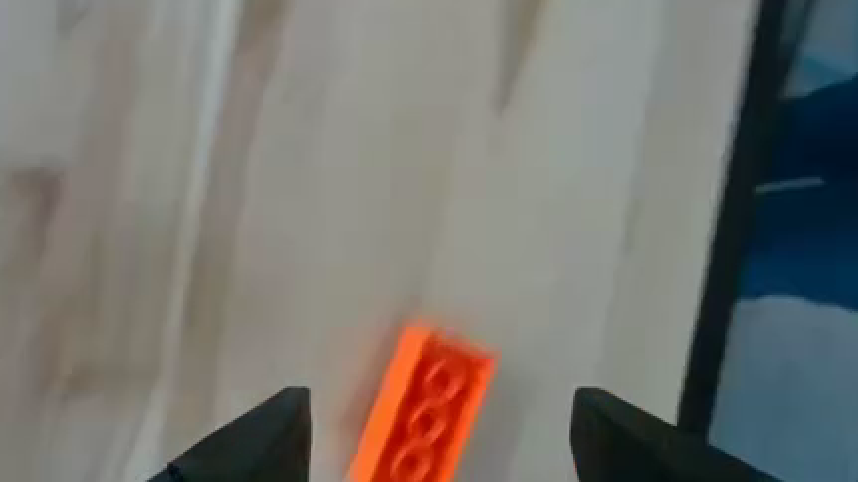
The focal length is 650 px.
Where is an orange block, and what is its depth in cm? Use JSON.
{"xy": [440, 371], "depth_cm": 24.1}
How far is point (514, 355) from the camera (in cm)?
26.8
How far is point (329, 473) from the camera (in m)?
0.244
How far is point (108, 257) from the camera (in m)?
0.210
